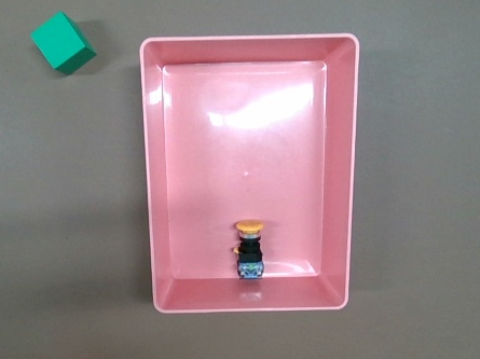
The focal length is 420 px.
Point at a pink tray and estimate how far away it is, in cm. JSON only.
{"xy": [251, 114], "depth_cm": 56.1}
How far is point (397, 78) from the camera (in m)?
0.549
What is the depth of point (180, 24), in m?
0.539
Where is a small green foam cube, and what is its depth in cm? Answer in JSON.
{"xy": [59, 39], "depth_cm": 49.9}
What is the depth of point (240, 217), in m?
0.593
